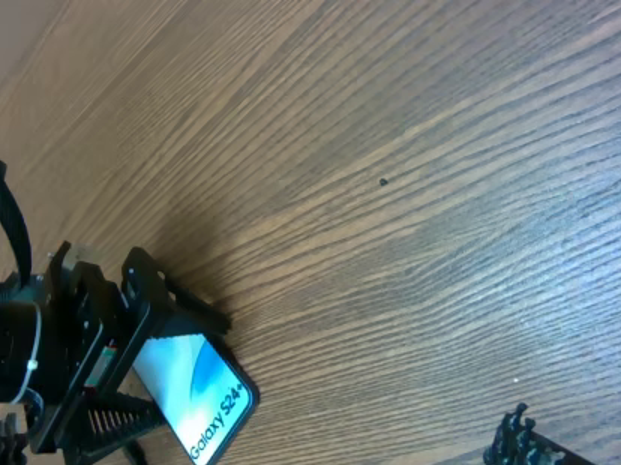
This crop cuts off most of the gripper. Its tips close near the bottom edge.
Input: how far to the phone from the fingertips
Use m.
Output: 0.250 meters
